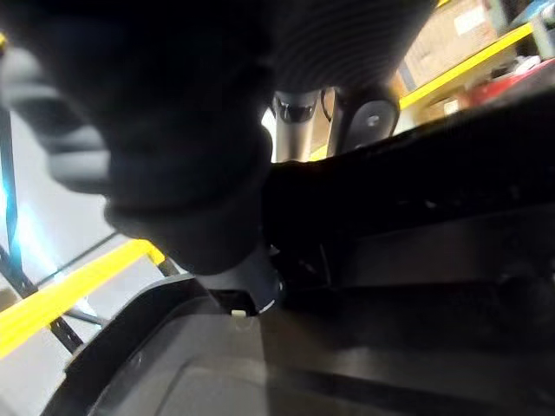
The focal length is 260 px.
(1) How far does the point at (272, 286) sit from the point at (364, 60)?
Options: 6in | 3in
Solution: 3in
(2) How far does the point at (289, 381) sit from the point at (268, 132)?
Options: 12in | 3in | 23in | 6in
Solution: 3in
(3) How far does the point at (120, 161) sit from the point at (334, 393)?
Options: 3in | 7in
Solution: 3in
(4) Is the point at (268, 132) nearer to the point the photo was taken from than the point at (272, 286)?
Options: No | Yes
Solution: Yes
